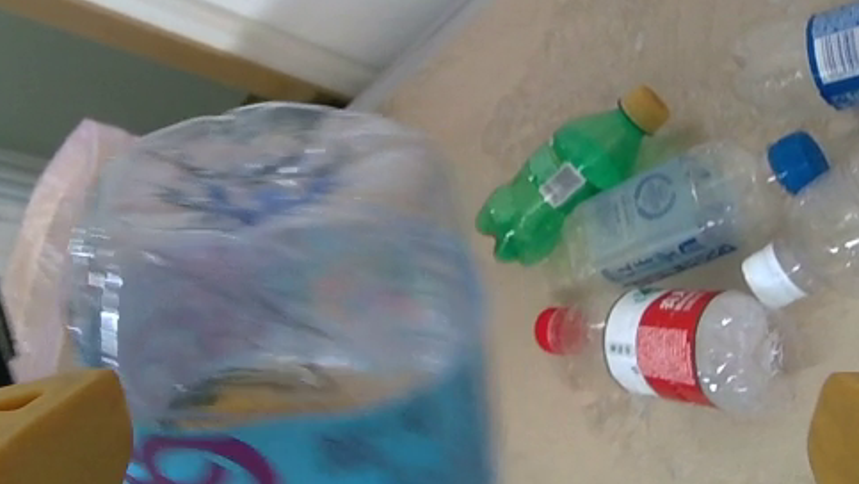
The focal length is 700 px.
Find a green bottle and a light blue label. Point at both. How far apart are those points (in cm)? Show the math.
Green bottle: pixel (587, 157), depth ≈ 46.4 cm
Light blue label: pixel (856, 59), depth ≈ 34.3 cm
Difference in the image plane ≈ 12.2 cm
Depth difference = 46.4 − 34.3 = 12.1 cm
Straight-line distance = √(difference in the image plane² + depth difference²) = √(12.2² + 12.1²) = 17.2 cm
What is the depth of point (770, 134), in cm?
42.6
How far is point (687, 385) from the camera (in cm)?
35.5
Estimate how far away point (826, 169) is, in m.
0.366
